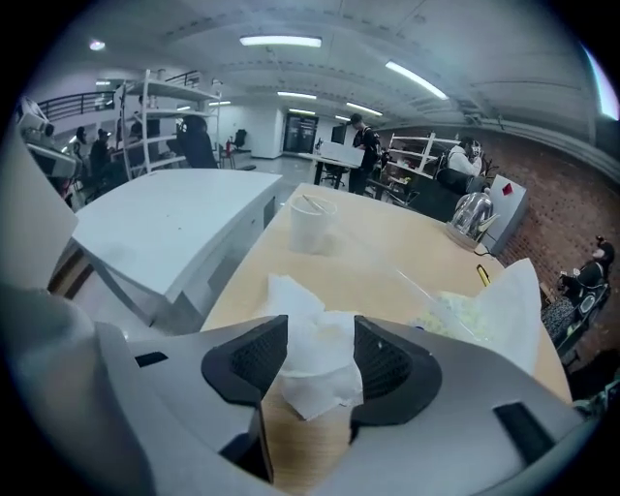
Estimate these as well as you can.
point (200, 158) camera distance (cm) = 87.4
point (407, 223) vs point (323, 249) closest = point (323, 249)
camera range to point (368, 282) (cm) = 19.6
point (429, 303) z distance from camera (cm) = 17.8
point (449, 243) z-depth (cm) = 36.9
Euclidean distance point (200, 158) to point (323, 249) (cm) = 133.1
